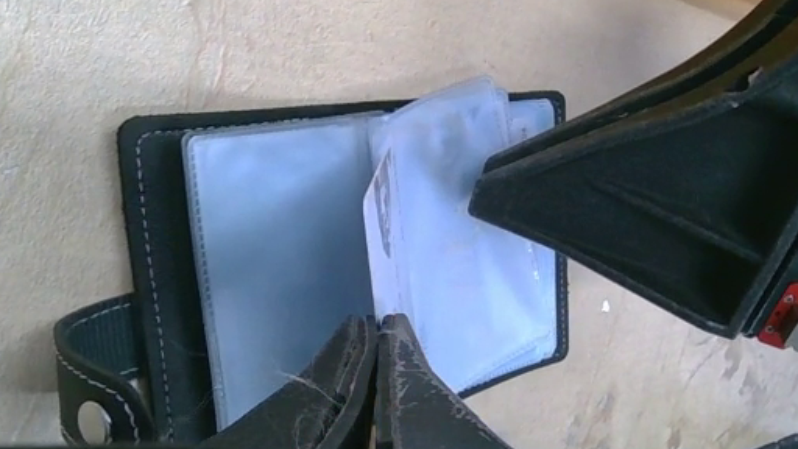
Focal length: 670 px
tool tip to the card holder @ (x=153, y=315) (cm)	5.6
